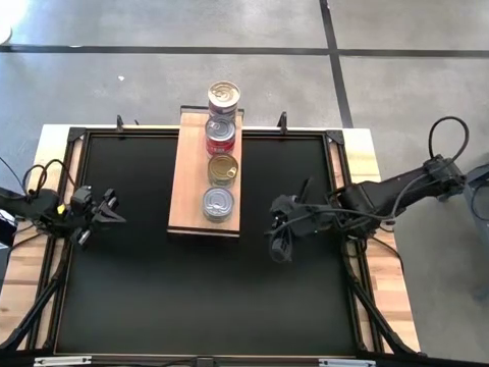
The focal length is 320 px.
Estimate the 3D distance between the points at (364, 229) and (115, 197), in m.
0.682
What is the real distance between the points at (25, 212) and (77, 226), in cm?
18.3
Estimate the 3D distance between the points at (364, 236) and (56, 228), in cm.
86.7
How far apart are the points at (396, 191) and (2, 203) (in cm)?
90.9
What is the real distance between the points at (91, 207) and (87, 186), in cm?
5.5
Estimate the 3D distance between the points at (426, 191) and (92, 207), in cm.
79.6
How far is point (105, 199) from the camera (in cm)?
85.3
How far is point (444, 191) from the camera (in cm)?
68.6
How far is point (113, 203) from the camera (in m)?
0.889
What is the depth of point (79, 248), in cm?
74.4
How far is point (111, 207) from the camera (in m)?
0.879
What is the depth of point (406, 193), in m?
0.642
